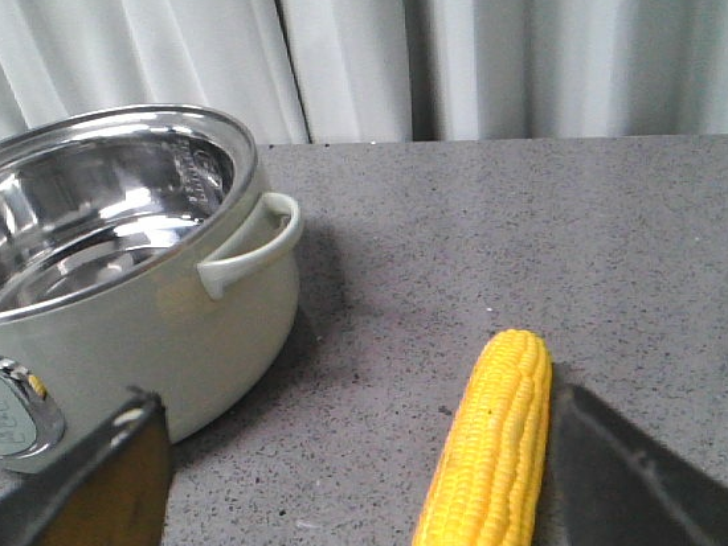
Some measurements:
Operator: Is the separation between the corn at 491,463 and the camera under 20 cm?
Robot: No
Operator: Give me the difference in range between the spot at 375,439 and the spot at 719,493, the first being farther. Give it in centimetres.
Robot: 29.8
Operator: How far away does the spot at 421,98 sit from the point where this was shot, in centimetres?
Robot: 66.9
Operator: How far off is the pot at 102,296 from whoever took this picture, in centimetres?
Robot: 30.8
Operator: How much deeper does the spot at 544,143 sit in the image than the spot at 666,317, in centimetres?
Robot: 19.6
